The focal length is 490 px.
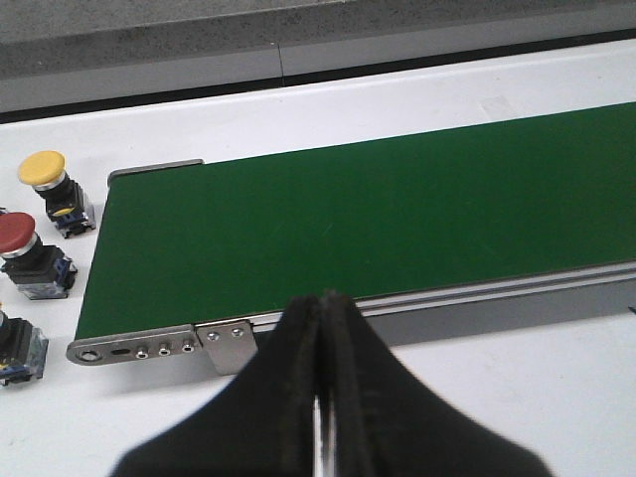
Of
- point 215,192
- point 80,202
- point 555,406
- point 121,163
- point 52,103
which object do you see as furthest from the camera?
point 52,103

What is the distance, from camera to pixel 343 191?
37.1 cm

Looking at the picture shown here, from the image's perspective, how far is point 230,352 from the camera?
328mm

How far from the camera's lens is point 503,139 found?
1.290ft

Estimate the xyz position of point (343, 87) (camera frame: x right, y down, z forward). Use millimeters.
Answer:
(29, -151, 573)

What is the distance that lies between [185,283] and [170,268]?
18mm

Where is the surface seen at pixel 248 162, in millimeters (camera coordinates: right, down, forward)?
(-57, -44, 400)

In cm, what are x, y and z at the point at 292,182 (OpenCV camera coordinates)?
(-2.1, -2.7, 38.1)

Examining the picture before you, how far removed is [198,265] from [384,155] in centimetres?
16.9

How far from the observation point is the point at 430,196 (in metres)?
0.360

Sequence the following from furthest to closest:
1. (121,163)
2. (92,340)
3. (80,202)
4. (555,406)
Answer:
(121,163), (80,202), (555,406), (92,340)

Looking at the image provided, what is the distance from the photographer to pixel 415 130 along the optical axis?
1.690ft

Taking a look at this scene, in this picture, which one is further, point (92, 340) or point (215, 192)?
point (215, 192)

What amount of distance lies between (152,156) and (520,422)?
0.414 meters

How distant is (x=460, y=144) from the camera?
15.49 inches

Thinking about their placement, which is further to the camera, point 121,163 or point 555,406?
point 121,163

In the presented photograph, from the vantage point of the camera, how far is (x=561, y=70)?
563 millimetres

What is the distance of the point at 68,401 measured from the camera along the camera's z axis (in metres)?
0.350

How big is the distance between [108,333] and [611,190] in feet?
1.160

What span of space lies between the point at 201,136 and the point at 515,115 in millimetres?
337

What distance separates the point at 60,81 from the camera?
548mm

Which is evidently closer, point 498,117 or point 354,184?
point 354,184

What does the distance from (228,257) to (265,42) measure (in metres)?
0.297
